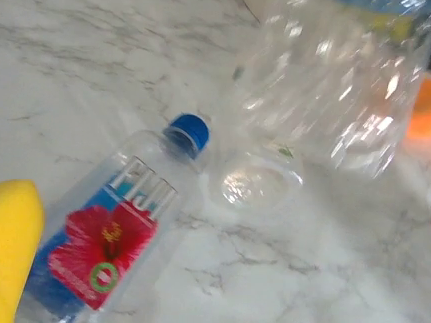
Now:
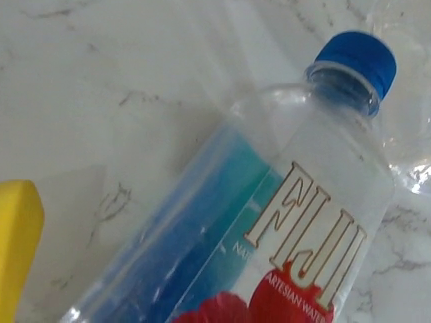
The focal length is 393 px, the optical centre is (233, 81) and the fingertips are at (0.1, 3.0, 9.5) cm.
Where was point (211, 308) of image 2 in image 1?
[91, 211]
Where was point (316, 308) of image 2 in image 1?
[147, 219]
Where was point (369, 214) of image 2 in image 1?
[177, 183]
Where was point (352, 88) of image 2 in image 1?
[182, 140]
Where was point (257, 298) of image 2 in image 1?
[115, 211]
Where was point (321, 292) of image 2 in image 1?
[150, 213]
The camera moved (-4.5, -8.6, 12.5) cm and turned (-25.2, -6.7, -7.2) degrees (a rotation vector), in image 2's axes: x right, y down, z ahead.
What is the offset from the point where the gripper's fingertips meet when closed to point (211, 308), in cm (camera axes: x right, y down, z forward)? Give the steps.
Same point in image 1: (91, 211)
Lens distortion: small
Corrected for the turn = (91, 211) rotated by (25.2, 6.7, 7.2) degrees = (142, 18)
Parallax in y = 18 − 308 = -290 px
Pixels from centre = 18 − 81 = -63 px
Depth = (focal length × move down − pixels from centre × move ahead) ÷ parallax = (393 × (-8.6) − (-63) × 12.5) ÷ (-290) = (-3379.8 − (-787.5)) ÷ (-290) = -2592.3 ÷ (-290) = 8.9 cm
Right of the camera = (x − centre x) × depth ÷ focal length = (211 − 233) × 8.9 ÷ 393 = -0.5 cm
Down from the camera = (y − centre y) × depth ÷ focal length = (308 − 81) × 8.9 ÷ 393 = 5.1 cm
From the fingertips = (right, down, depth) − fingertips = (-0.5, 5.1, 8.9) − (0.1, 3.0, 9.5) = (-0.6, 2.1, -0.6) cm
Would closing now pinch that exact spot? maybe
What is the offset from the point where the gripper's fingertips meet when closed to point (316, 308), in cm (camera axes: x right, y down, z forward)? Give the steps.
Same point in image 1: (147, 219)
Lens distortion: small
Corrected for the turn = (147, 219) rotated by (25.2, 6.7, 7.2) degrees = (193, 32)
Parallax in y = 32 − 308 = -276 px
Pixels from centre = 32 − 81 = -49 px
Depth = (focal length × move down − pixels from centre × move ahead) ÷ parallax = (393 × (-8.6) − (-49) × 12.5) ÷ (-276) = (-3379.8 − (-612.5)) ÷ (-276) = -2767.3 ÷ (-276) = 10.0 cm
Right of the camera = (x − centre x) × depth ÷ focal length = (316 − 233) × 10.0 ÷ 393 = 2.1 cm
Down from the camera = (y − centre y) × depth ÷ focal length = (308 − 81) × 10.0 ÷ 393 = 5.8 cm
From the fingertips = (right, down, depth) − fingertips = (2.1, 5.8, 10.0) − (0.1, 3.0, 9.5) = (2.0, 2.8, 0.5) cm
Would closing now pinch that exact spot? no
